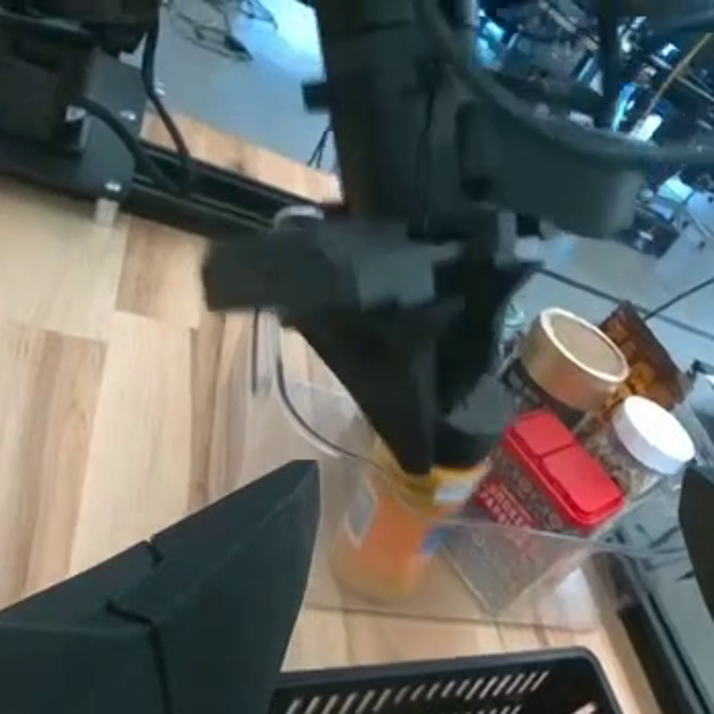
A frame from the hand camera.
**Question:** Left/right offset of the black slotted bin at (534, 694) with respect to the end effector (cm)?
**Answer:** right 2.5

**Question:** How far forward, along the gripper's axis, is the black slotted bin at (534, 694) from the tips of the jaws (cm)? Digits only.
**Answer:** 11.9

